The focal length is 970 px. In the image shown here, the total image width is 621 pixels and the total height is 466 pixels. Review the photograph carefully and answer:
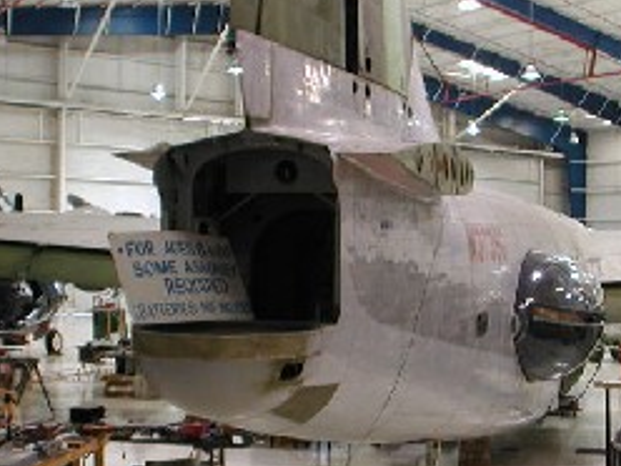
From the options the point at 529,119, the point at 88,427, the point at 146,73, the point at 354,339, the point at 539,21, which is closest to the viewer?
the point at 354,339

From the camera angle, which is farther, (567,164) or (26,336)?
(567,164)

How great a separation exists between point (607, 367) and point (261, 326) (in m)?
21.0

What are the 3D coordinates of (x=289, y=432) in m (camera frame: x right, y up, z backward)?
(-0.14, -1.31, -6.40)

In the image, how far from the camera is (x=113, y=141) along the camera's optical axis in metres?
34.8

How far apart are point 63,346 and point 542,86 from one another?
1944 cm

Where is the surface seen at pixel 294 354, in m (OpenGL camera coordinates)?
(-0.09, -0.68, -5.47)

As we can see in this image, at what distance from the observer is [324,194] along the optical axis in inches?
227

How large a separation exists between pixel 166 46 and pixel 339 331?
31673 mm

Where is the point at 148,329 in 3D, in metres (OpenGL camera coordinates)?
(-0.84, -0.52, -5.37)

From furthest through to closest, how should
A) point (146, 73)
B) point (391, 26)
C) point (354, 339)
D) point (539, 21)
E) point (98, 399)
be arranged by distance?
point (146, 73) → point (539, 21) → point (98, 399) → point (391, 26) → point (354, 339)

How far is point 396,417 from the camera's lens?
6808 mm

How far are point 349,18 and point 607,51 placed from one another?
87.0ft

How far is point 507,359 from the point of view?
7.46m

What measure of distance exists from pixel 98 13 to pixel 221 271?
2766 centimetres

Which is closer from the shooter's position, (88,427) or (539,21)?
(88,427)

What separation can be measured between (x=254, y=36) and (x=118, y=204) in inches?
1162

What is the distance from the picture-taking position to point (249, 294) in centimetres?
621

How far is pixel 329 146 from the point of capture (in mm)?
5566

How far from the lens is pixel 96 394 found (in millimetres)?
19195

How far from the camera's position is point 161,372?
17.6 ft

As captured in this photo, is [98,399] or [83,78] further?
[83,78]

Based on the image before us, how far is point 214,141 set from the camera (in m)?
5.79
